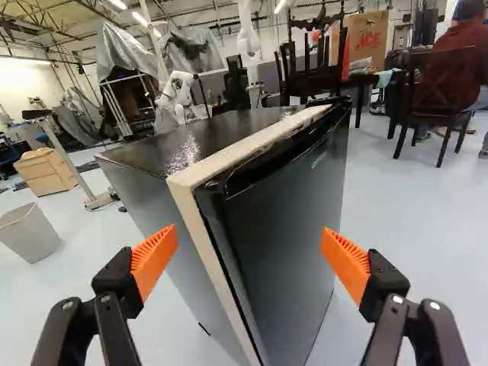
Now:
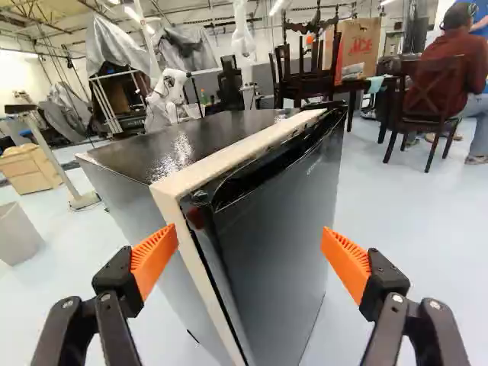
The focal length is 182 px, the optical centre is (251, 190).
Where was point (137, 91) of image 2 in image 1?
[146, 94]
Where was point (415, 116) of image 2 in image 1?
[426, 110]
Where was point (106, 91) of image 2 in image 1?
[116, 95]
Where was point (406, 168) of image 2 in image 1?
[416, 164]
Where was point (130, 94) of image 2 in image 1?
[140, 97]
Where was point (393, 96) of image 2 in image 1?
[402, 90]
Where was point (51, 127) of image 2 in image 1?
[65, 132]
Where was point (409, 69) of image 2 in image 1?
[418, 62]
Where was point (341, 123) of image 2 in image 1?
[346, 117]
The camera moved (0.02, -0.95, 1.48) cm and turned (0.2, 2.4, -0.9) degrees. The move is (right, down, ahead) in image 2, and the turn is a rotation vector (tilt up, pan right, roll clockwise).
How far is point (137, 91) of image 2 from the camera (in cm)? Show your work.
Same point in image 1: (146, 94)
Lens distortion: small
With the camera's turn undone = (146, 94) rotated by (-0.2, -2.4, 0.9) degrees = (137, 91)
Shift in x = 137 - 137 = 0 px, too small to triangulate
Depth ≈ 412.7 cm
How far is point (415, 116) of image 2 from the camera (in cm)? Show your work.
Same point in image 1: (426, 110)
Lens distortion: small
With the camera's turn undone = (426, 110) rotated by (-0.2, -2.4, 0.9) degrees = (413, 116)
Shift in x = 413 - 415 = -2 px, too small to triangulate
Depth ≈ 165.4 cm
